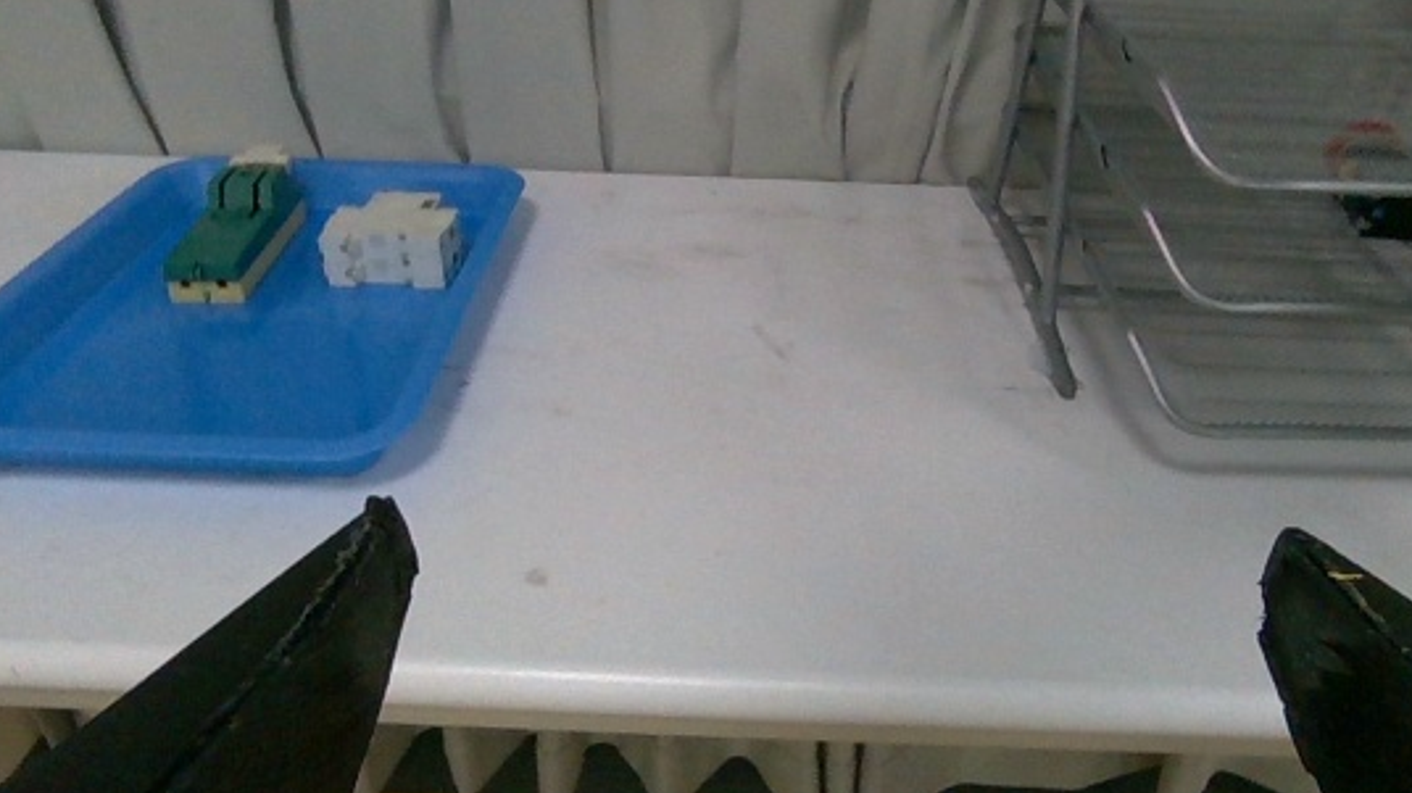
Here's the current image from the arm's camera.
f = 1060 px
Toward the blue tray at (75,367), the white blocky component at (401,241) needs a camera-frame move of 15.9 cm left, 7.4 cm down and 7.5 cm back.
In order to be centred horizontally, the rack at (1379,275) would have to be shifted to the left.
